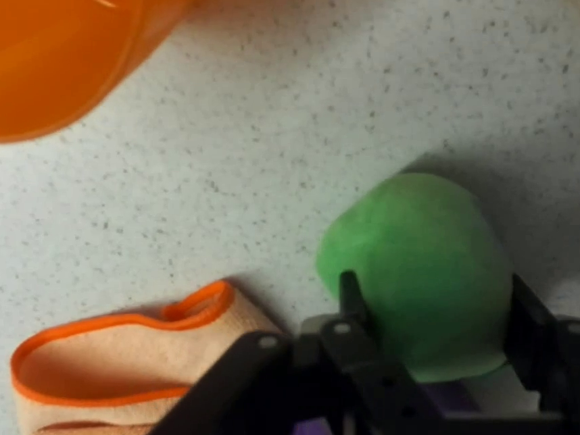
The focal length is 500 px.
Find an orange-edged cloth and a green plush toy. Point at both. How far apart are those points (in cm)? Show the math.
Orange-edged cloth: at (114, 376), depth ≈ 23.3 cm
Green plush toy: at (422, 248), depth ≈ 14.4 cm
Difference in the image plane ≈ 14.2 cm
Depth difference = 23.3 - 14.4 = 8.9 cm
Distance = sqrt(difference in the image plane^2 + depth difference^2) = sqrt(14.2^2 + 8.9^2) = 16.8 cm
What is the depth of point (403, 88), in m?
0.160
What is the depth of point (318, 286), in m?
0.203
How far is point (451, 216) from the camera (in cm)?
15.1
